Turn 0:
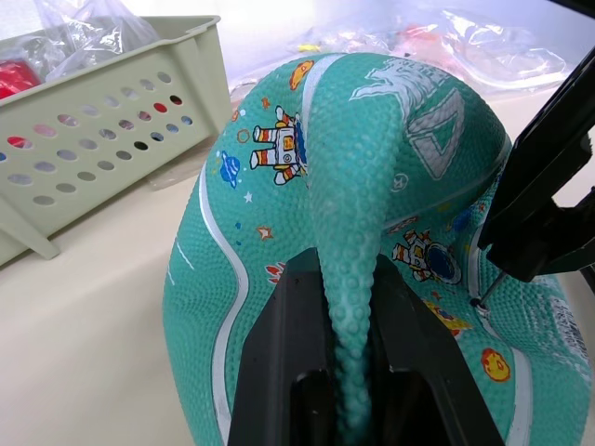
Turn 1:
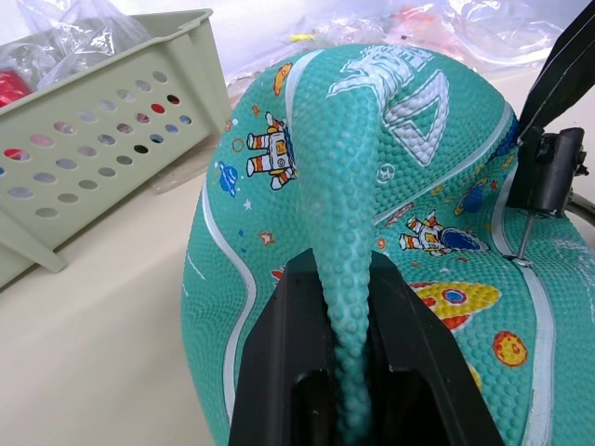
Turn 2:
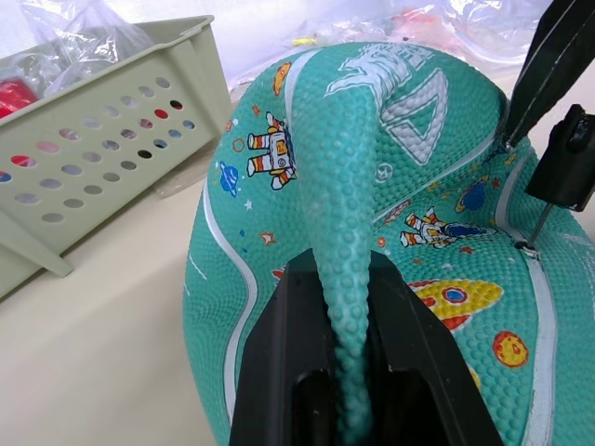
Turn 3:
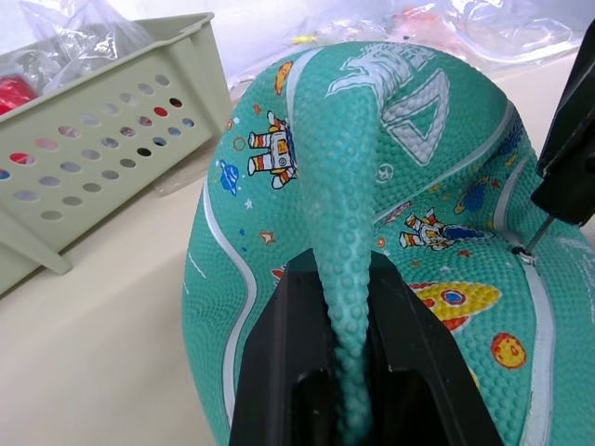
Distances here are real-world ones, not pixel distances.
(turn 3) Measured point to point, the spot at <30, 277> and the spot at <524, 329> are 0.322 m apart.
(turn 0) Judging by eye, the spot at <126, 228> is 0.295 m from the camera.
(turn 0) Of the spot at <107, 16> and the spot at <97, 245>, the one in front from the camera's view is the spot at <97, 245>.
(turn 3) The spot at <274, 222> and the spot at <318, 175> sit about 0.054 m from each other.
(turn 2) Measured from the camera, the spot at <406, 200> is 0.122 m away.
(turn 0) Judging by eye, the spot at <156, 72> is 0.298 m from the camera.
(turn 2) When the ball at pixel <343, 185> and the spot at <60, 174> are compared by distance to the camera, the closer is the ball at pixel <343, 185>.
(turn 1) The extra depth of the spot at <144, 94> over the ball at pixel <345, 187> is 0.227 m.
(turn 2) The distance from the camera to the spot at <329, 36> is 0.530 m.
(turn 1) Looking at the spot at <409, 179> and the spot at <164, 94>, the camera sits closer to the spot at <409, 179>.
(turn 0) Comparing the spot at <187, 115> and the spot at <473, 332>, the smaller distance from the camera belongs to the spot at <473, 332>.
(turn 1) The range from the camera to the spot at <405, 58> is 0.100 m.
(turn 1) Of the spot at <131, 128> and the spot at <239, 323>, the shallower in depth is the spot at <239, 323>.
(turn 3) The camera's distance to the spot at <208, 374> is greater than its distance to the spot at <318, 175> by 0.047 m.
